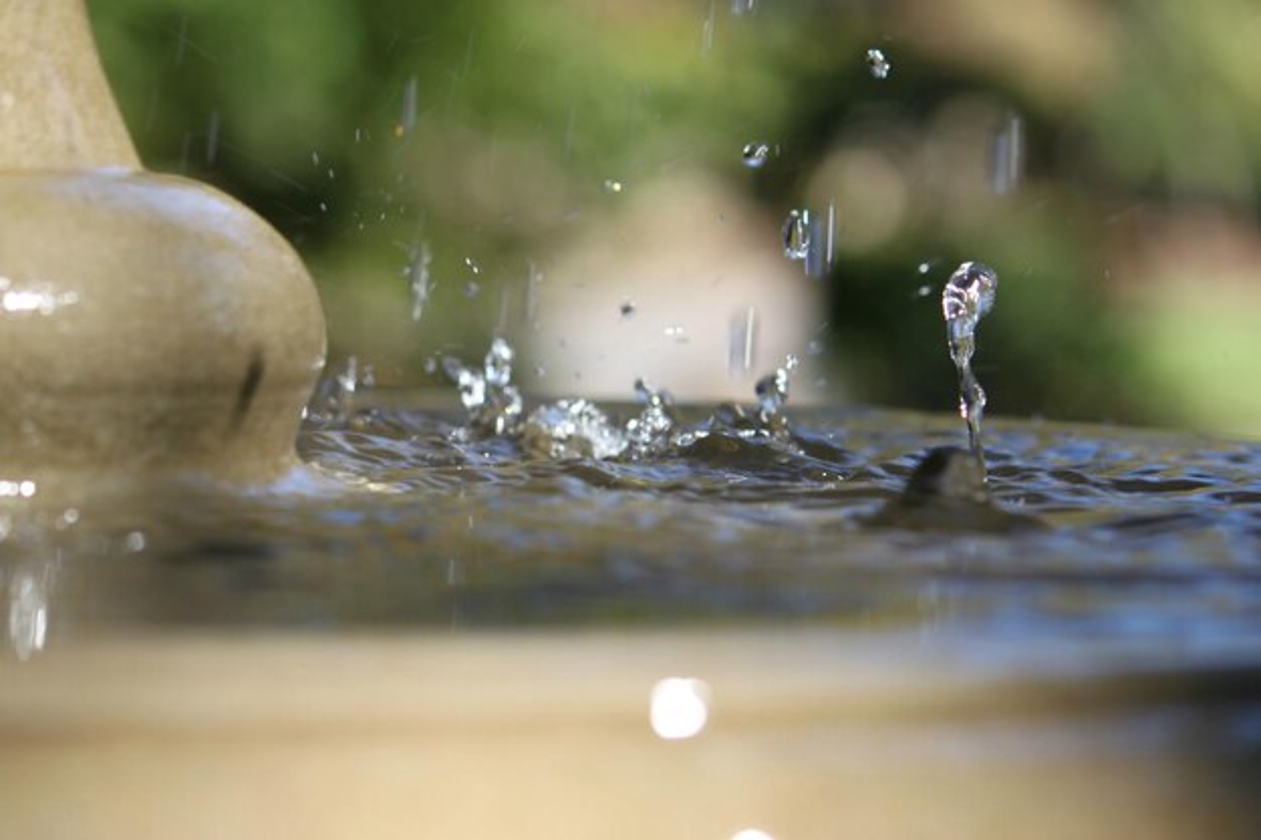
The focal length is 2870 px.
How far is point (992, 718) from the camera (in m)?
0.36
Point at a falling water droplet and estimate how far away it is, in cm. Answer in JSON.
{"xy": [963, 339], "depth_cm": 63.6}
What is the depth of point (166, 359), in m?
0.46
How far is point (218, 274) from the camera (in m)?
0.47
